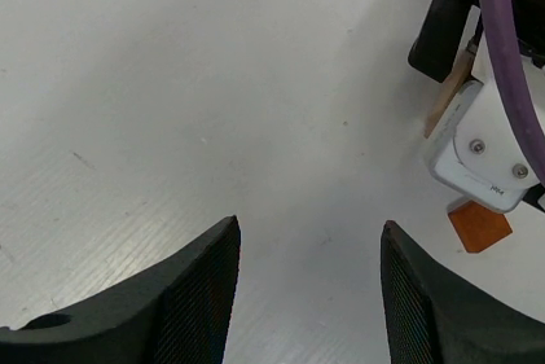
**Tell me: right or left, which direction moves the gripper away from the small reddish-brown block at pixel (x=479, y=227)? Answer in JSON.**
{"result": "left"}

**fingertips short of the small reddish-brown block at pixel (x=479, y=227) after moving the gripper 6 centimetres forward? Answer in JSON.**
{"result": true}

